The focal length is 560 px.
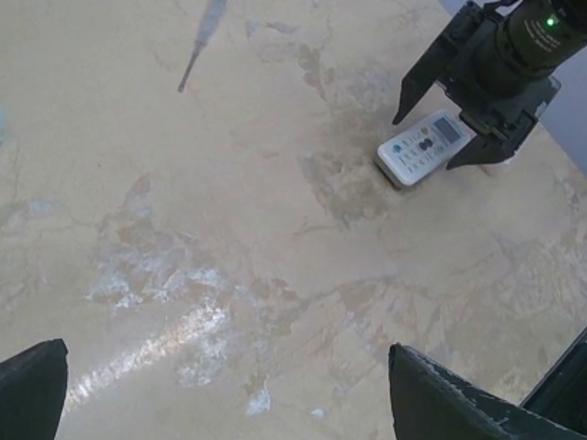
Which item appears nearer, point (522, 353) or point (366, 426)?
point (366, 426)

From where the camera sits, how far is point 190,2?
0.57 m

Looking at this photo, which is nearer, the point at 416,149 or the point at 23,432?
the point at 23,432

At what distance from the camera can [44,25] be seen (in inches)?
18.72

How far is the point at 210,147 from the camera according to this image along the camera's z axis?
48.8 cm

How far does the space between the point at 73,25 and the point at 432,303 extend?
1.330ft

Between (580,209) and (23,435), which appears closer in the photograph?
(23,435)

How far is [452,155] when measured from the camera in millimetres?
596

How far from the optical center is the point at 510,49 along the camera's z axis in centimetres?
45.3

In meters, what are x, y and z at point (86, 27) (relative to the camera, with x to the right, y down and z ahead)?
(-0.184, -0.170, 0.494)

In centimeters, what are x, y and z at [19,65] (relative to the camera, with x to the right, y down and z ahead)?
(-22.2, -12.5, 44.4)

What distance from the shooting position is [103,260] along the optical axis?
39.3cm

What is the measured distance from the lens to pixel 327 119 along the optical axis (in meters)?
0.57

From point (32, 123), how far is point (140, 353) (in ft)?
0.65

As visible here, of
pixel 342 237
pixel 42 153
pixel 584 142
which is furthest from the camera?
pixel 584 142

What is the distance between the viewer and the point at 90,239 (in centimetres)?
39.7

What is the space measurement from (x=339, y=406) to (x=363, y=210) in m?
0.19

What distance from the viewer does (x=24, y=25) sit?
46.6 centimetres

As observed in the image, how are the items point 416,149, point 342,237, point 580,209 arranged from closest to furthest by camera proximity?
point 342,237
point 416,149
point 580,209

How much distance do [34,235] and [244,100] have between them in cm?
24.0

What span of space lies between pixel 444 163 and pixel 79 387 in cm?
44.3

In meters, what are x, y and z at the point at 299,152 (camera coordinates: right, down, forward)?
(0.005, -0.063, 0.533)

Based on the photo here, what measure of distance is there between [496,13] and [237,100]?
0.783 feet
